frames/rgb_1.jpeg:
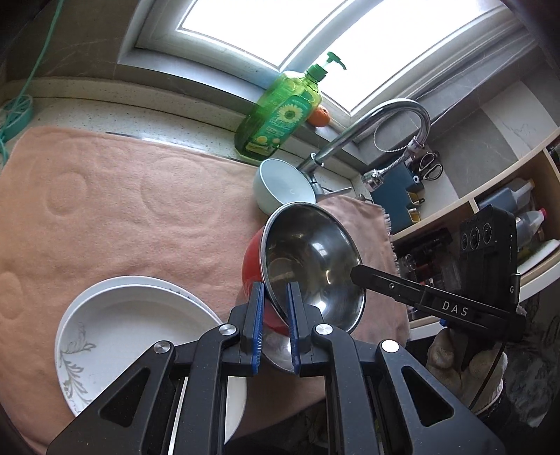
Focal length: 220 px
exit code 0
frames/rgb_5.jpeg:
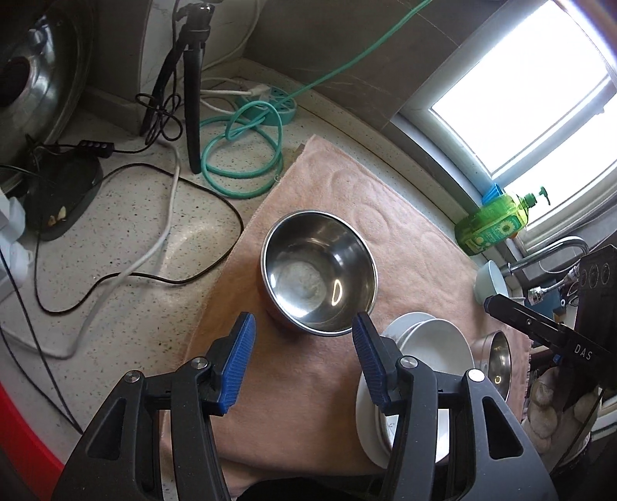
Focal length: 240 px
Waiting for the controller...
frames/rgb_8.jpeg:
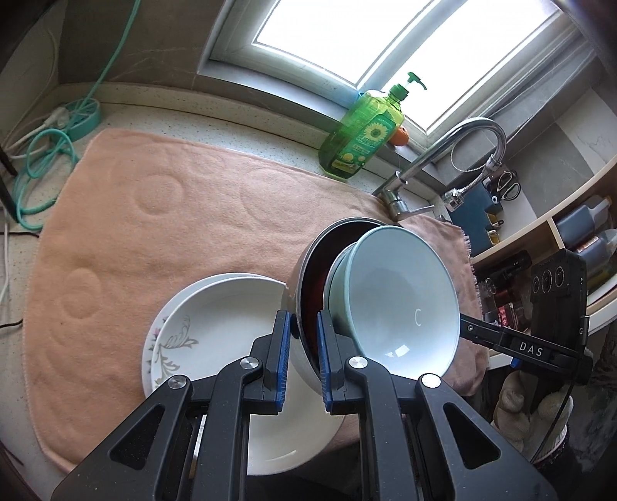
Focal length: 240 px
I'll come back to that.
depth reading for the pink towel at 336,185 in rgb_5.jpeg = 12.8 inches.
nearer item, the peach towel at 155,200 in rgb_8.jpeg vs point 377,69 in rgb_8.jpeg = The peach towel at 155,200 in rgb_8.jpeg.
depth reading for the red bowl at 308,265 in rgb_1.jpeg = 8.0 inches.
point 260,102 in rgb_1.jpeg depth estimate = 14.8 inches.
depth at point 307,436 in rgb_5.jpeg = 7.1 inches.
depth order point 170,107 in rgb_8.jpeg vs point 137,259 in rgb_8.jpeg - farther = Point 170,107 in rgb_8.jpeg.
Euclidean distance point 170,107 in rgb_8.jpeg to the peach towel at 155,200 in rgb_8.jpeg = 10.8 inches.
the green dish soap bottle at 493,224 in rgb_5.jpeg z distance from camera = 16.6 inches.
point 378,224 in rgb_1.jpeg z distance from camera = 24.2 inches.
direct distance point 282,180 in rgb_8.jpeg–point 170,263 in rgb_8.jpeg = 8.6 inches.
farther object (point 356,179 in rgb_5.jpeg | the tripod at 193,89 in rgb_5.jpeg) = Point 356,179 in rgb_5.jpeg.
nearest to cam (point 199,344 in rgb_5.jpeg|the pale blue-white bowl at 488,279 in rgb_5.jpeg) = Point 199,344 in rgb_5.jpeg.
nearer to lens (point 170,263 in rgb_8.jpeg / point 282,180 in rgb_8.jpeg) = Point 170,263 in rgb_8.jpeg.
